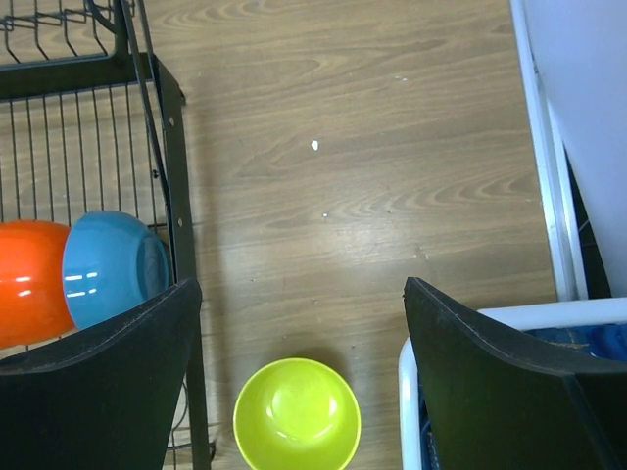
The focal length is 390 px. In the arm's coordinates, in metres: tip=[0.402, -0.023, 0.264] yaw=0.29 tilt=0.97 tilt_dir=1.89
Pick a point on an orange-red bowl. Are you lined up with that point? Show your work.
Orange-red bowl: pixel (33, 308)
Spot straight below the gripper: (321, 280)
Offset right in the picture ≈ -0.225 m
Offset up in the picture ≈ -0.019 m
Picture right, in the arm's axes = (cos(yaw), sin(yaw)) = (cos(0.29), sin(0.29)) = (0.958, 0.286)
Picture up, in the arm's axes = (-sin(yaw), cos(yaw)) = (-0.286, 0.958)
Move = offset right * picture right + offset up * picture up = -0.225 * (0.958, 0.286) + (-0.019) * (-0.286, 0.958) = (-0.210, -0.083) m
Goal = tip + move = (0.402, -0.023) + (-0.210, -0.083) = (0.192, -0.106) m
Distance to move = sqrt((-0.210)^2 + (-0.083)^2) = 0.226 m
Lined up (within 0.02 m)? 0.226 >= 0.02, so no
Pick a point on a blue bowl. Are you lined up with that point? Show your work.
Blue bowl: pixel (116, 268)
Spot straight below the gripper: (321, 280)
Offset right in the picture ≈ -0.155 m
Offset up in the picture ≈ 0.012 m
Picture right, in the arm's axes = (cos(yaw), sin(yaw)) = (cos(0.29), sin(0.29)) = (0.958, 0.286)
Picture up, in the arm's axes = (-sin(yaw), cos(yaw)) = (-0.286, 0.958)
Move = offset right * picture right + offset up * picture up = -0.155 * (0.958, 0.286) + 0.012 * (-0.286, 0.958) = (-0.152, -0.033) m
Goal = tip + move = (0.402, -0.023) + (-0.152, -0.033) = (0.250, -0.056) m
Distance to move = sqrt((-0.152)^2 + (-0.033)^2) = 0.156 m
Lined up (within 0.02 m)? 0.156 >= 0.02, so no
